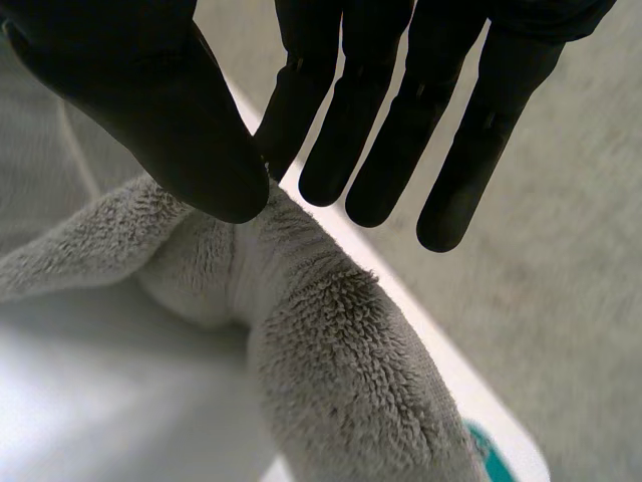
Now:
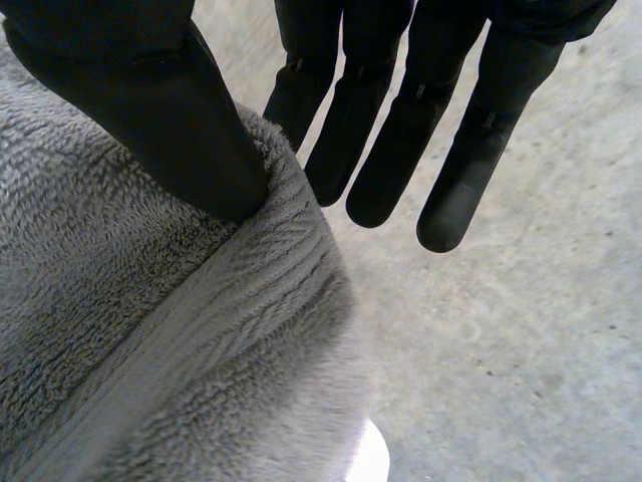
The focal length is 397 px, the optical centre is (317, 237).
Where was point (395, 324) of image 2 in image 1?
[559, 332]
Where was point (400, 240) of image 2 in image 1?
[569, 241]
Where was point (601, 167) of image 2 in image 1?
out of view
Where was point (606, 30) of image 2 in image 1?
out of view
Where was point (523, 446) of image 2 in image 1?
out of view
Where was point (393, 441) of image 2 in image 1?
[551, 458]
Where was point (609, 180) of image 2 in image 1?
out of view
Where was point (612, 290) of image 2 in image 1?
out of view
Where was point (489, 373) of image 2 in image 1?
out of view
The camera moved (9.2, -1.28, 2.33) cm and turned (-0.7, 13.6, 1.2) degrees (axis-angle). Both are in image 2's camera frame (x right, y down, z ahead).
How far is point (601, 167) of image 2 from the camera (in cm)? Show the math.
Match in image 1: out of view, so can't triangulate
Depth by eye ~ 52.1 cm
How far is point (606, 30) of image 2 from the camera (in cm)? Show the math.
Match in image 1: out of view, so can't triangulate
Depth by eye ~ 49.9 cm
